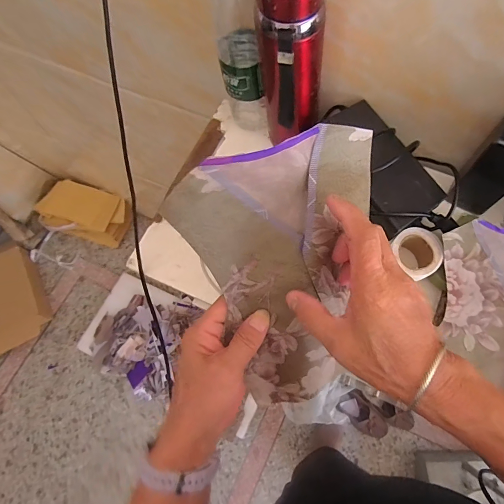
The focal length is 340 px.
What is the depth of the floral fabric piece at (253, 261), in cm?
29.5
